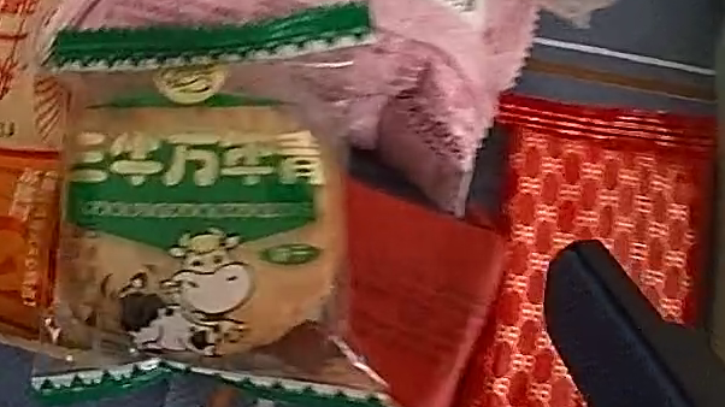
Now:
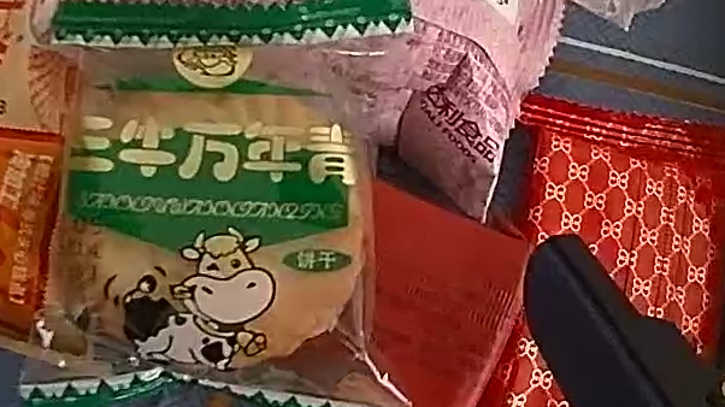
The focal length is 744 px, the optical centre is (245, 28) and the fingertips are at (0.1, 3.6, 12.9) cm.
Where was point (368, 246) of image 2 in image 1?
[342, 241]
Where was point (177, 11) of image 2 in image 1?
[161, 35]
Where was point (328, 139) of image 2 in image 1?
[297, 144]
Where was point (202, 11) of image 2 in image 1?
[184, 34]
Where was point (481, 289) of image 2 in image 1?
[456, 279]
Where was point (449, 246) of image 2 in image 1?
[424, 239]
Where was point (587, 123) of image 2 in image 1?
[561, 118]
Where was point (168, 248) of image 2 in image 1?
[157, 248]
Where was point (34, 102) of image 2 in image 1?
[39, 124]
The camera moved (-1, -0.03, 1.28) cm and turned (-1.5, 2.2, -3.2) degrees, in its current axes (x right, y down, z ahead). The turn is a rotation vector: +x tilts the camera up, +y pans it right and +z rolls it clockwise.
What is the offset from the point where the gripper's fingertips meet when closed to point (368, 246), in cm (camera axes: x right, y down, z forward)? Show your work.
In image 1: (342, 241)
Lens distortion: small
Corrected for the turn = (342, 241) rotated by (1.5, -2.2, 3.2) degrees = (301, 224)
Disparity in x = 301 − 368 = -67 px
Pixels from centre = 301 − 245 = 56 px
Depth = (focal length × move right − pixels from centre × move ahead) ÷ disparity = (744 × (-1) − 56 × 1.28) ÷ (-67) = (-744 − 71.68) ÷ (-67) = -815.68 ÷ (-67) = 12.2 cm
Right of the camera ≈ 2.1 cm
Down from the camera ≈ 3.7 cm
Offset = (right, down, depth) − fingertips = (2.1, 3.7, 12.2) − (0.1, 3.6, 12.9) = (2.0, 0.1, -0.7) cm
Between the fingers? yes
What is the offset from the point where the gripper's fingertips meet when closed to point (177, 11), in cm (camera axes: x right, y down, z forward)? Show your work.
In image 1: (161, 35)
Lens distortion: small
Corrected for the turn = (161, 35) rotated by (1.5, -2.2, 3.2) degrees = (132, 10)
Disparity in x = 132 − 177 = -45 px
Pixels from centre = 132 − 245 = -113 px
Depth = (focal length × move right − pixels from centre × move ahead) ÷ disparity = (744 × (-1) − (-113) × 1.28) ÷ (-45) = (-744 − (-144.64)) ÷ (-45) = -599.36 ÷ (-45) = 13.3 cm
Right of the camera = (x − centre x) × depth ÷ focal length = (177 − 245) × 13.3 ÷ 744 = -1.2 cm
Down from the camera = (y − centre y) × depth ÷ focal length = (11 − 28) × 13.3 ÷ 744 = -0.3 cm
Offset = (right, down, depth) − fingertips = (-1.2, -0.3, 13.3) − (0.1, 3.6, 12.9) = (-1.3, -3.9, 0.4) cm
Between the fingers? no
